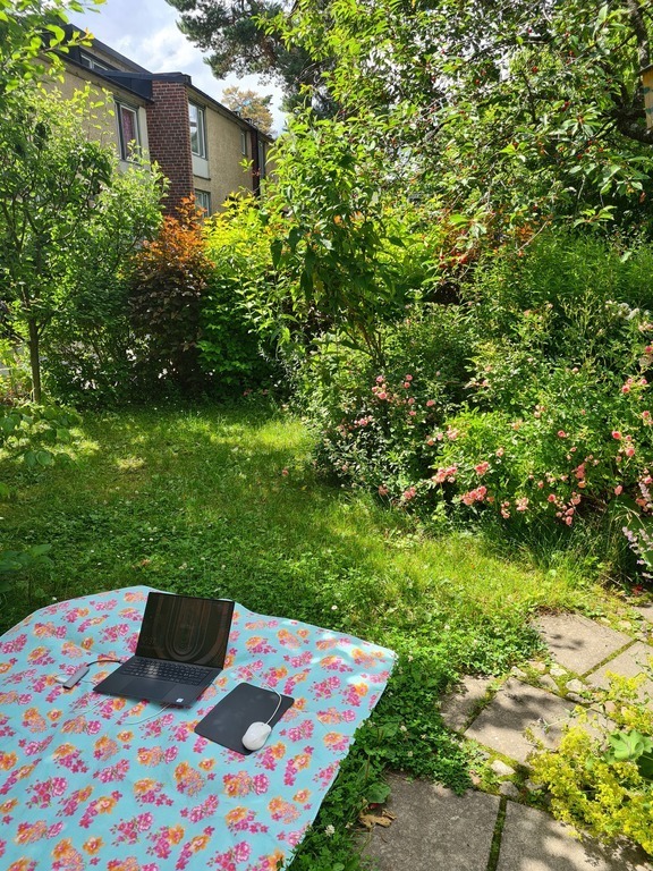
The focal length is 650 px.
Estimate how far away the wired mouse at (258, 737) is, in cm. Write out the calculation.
Opposite edges: (266, 722), (247, 751)
True size ≈ 10.0 cm
Size in pixels = √((266 − 247)² + (751 − 722)²) = 35 px
Depth = focal length × true size / size in pixels = 650 × 10.0 / 35 = 185.7 cm
